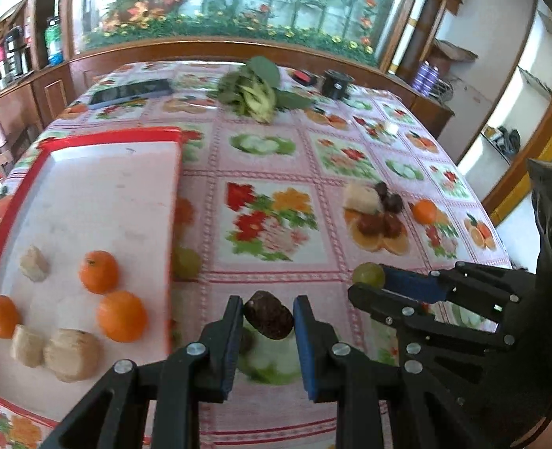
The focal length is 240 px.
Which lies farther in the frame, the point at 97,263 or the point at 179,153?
the point at 179,153

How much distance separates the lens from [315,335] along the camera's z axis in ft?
0.279

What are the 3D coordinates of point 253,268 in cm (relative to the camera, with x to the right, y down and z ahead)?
(-1.8, 3.6, 19.5)

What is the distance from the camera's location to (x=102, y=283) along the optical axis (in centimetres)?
13.4

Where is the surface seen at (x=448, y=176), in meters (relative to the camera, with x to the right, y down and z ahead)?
(0.347, -0.102, 0.393)

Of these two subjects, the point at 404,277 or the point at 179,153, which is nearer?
the point at 404,277

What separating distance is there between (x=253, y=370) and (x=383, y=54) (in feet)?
5.328

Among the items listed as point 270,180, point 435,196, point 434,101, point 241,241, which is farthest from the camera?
point 434,101

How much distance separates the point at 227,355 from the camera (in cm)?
7.4

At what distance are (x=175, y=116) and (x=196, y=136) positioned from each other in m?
0.073

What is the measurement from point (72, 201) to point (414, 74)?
1735 mm

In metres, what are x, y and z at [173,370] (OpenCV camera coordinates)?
(-0.032, 0.046, 0.062)

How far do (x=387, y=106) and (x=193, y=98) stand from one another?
1.566 ft

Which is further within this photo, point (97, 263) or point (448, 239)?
point (448, 239)

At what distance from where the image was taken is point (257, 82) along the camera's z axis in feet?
1.190

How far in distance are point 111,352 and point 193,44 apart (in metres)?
1.267

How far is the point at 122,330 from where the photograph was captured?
11.6cm

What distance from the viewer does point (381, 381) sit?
0.062 m

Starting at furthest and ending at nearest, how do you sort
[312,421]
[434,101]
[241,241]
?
[434,101] → [241,241] → [312,421]

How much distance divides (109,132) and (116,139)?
0.013 metres

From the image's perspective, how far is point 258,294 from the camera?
119mm

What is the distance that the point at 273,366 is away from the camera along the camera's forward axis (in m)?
0.149

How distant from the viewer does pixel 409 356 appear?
8.2cm
